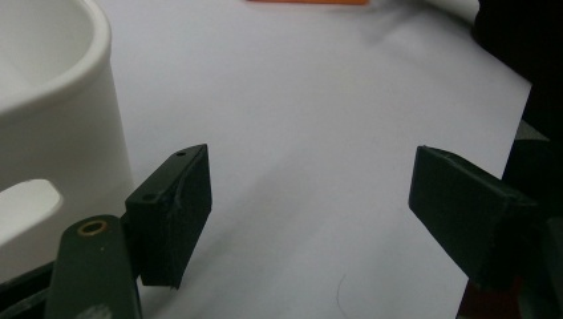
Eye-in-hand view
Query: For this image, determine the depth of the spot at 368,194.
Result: ~17.8 centimetres
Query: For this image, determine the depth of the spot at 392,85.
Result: ~24.4 centimetres
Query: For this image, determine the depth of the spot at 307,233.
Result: ~15.5 centimetres
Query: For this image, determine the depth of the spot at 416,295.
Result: ~15.2 centimetres
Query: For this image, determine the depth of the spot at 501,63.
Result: ~31.3 centimetres
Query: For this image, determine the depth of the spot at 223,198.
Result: ~15.2 centimetres
